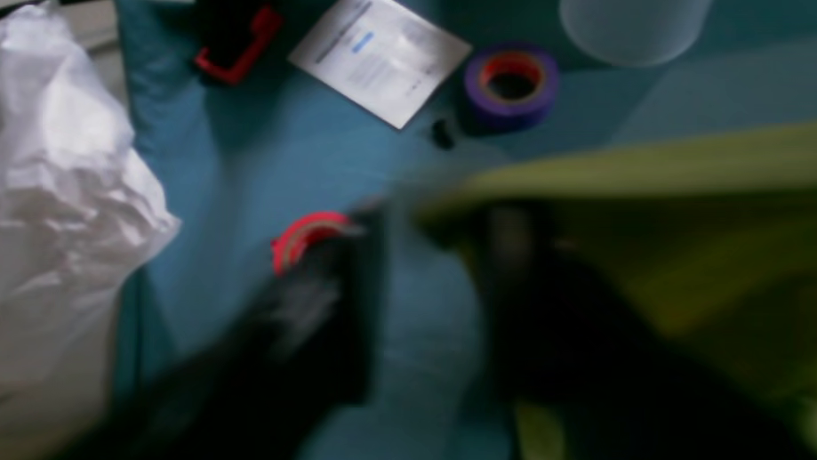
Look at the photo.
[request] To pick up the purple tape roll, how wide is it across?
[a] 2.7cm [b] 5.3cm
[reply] [b]
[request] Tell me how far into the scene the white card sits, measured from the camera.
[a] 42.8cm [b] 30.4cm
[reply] [b]
